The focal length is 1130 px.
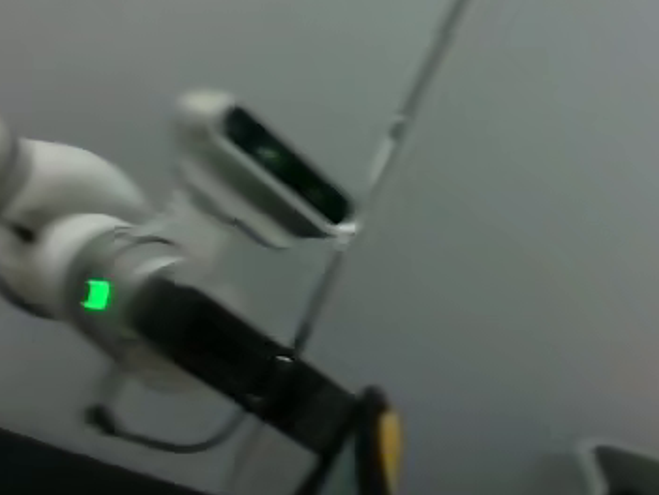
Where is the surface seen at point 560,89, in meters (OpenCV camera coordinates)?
(0.149, -0.103, 0.727)

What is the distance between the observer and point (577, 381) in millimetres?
813

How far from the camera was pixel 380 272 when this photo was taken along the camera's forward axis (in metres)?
0.776

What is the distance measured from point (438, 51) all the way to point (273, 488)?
0.344 meters

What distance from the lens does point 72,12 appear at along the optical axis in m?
0.713

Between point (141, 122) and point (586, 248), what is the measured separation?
0.308 meters

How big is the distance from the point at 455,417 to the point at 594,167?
0.689ft

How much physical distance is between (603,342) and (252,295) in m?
0.251

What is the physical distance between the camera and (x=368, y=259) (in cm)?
77.3

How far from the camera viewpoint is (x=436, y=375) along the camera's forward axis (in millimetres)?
808

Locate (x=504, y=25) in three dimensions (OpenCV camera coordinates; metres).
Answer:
(0.110, -0.141, 0.712)

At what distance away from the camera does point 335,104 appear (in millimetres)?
731

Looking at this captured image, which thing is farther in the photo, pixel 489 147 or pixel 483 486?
pixel 483 486

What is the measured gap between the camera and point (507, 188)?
0.753 metres

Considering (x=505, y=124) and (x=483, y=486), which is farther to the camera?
(x=483, y=486)

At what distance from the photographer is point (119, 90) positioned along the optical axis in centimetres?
73.1

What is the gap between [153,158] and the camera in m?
0.746

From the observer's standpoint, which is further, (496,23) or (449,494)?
(449,494)

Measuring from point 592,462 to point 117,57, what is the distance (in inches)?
15.11

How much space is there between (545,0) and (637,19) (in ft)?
0.201

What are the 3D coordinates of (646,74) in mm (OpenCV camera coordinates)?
(205, -113, 725)
